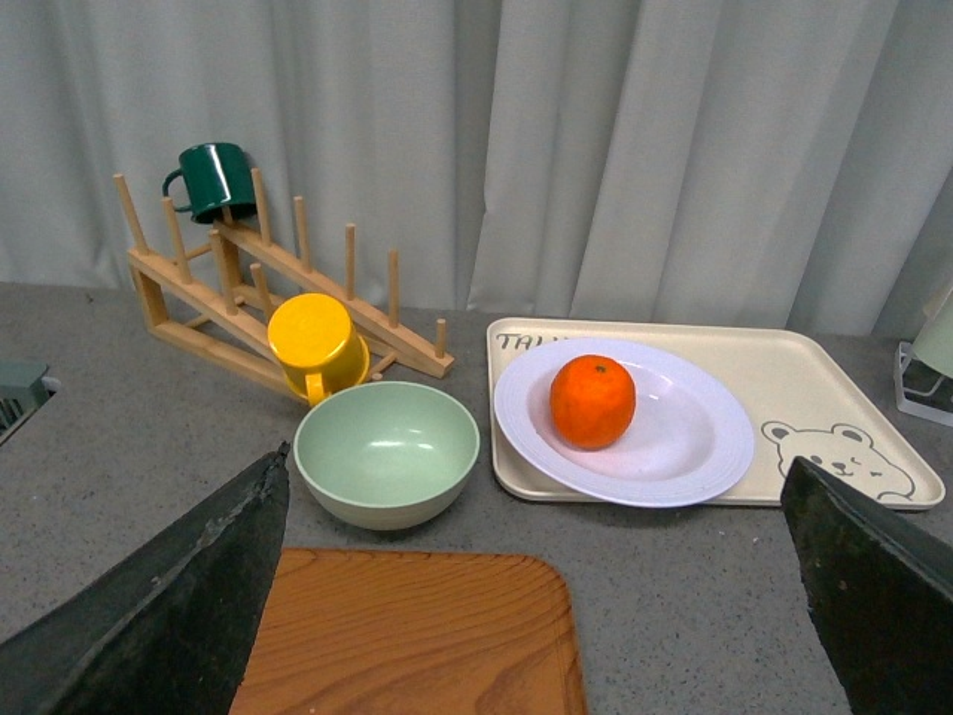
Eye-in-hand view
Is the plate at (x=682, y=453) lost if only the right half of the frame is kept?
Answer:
no
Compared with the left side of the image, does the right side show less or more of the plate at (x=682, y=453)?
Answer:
more
